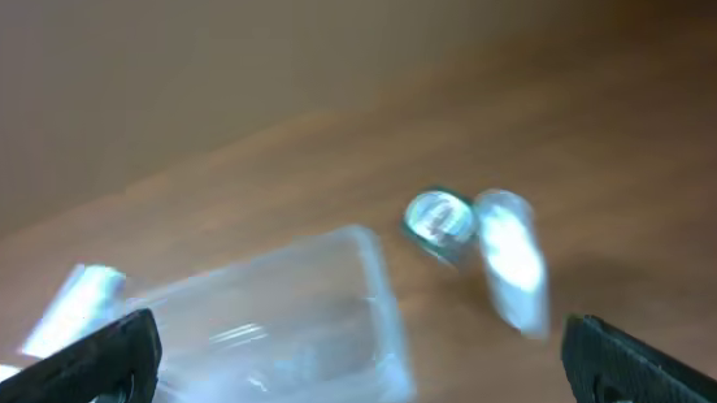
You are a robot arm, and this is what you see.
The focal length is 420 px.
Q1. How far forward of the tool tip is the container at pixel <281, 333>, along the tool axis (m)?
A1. 0.254

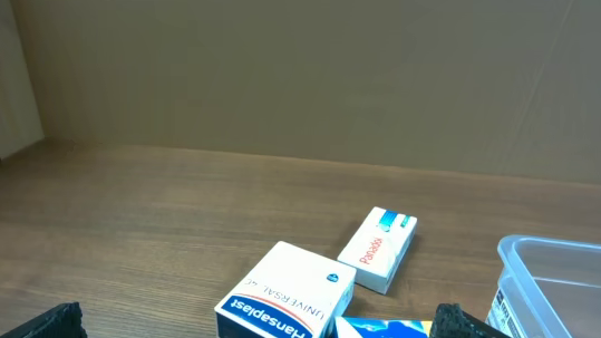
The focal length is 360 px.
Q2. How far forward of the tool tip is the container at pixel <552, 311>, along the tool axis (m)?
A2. 0.075

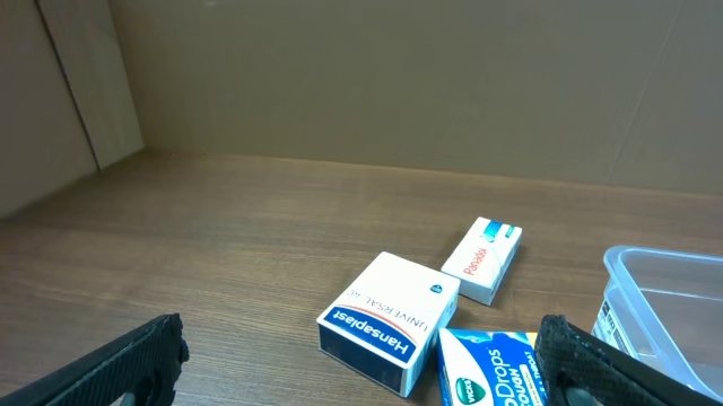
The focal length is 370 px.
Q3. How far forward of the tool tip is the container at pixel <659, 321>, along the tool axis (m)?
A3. 0.076

